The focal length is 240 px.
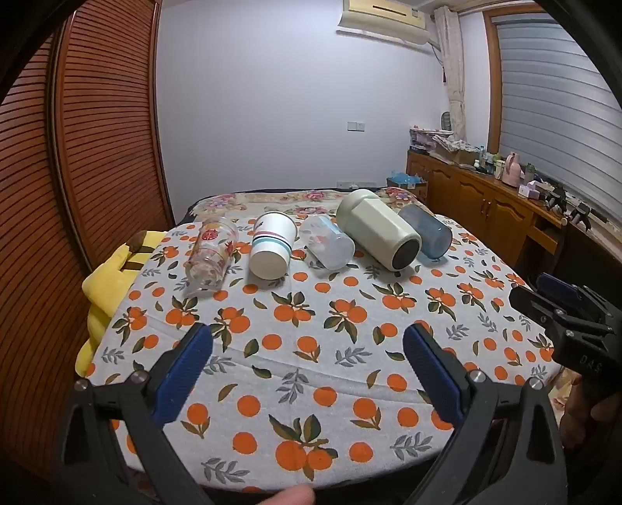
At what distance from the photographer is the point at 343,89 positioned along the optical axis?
5.822 feet

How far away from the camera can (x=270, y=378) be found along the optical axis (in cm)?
20.0

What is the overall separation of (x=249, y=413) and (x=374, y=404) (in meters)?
0.11

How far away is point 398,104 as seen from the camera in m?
1.89

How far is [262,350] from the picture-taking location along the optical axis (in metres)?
0.23

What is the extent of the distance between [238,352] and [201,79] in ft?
7.47

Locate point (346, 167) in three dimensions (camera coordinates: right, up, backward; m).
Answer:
(0.365, 0.893, -2.219)

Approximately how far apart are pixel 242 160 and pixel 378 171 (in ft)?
4.47

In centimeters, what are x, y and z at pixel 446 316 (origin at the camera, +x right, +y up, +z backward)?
(17.6, -7.5, -26.4)

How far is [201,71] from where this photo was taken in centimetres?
145.4

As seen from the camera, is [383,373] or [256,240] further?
[256,240]

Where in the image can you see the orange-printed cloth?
(311,349)

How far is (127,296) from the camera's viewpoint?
10.75 inches

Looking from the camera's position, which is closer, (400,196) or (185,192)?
(400,196)

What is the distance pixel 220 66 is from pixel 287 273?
2.17 metres

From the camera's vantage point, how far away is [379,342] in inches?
9.33

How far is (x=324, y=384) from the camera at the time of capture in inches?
7.73

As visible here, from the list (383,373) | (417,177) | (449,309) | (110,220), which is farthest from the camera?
(417,177)
